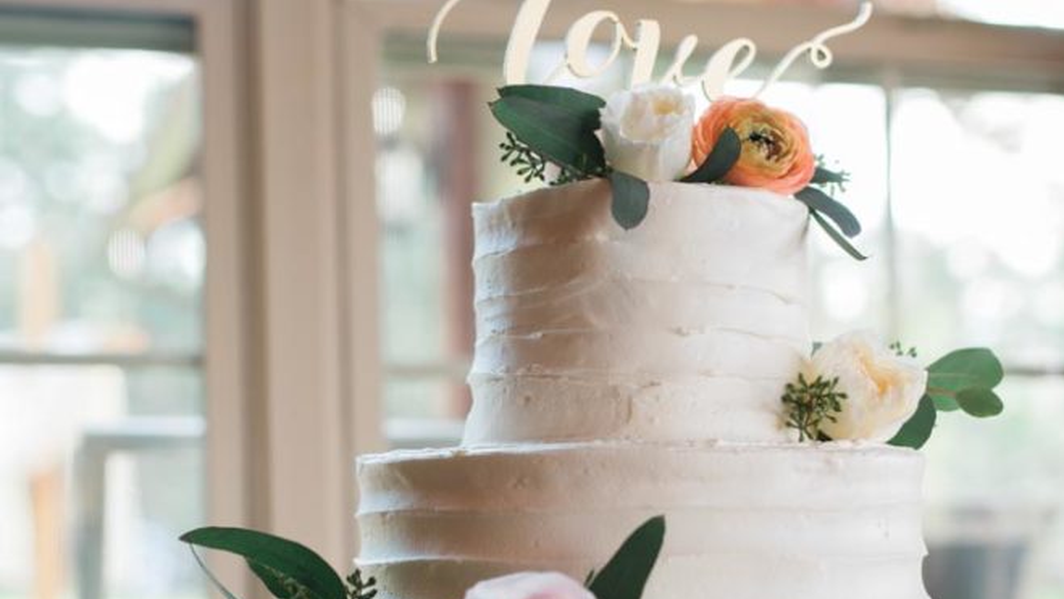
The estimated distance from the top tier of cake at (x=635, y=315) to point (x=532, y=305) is 0.05 m.
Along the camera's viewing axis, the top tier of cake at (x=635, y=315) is 1.25 m out.
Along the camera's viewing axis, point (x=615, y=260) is 1.25 m out.
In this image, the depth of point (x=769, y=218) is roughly 1.28 m.
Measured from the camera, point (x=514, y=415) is 1.27 m away.
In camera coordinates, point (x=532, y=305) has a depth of 1.27 m.
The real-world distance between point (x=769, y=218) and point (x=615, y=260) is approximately 0.07 m.
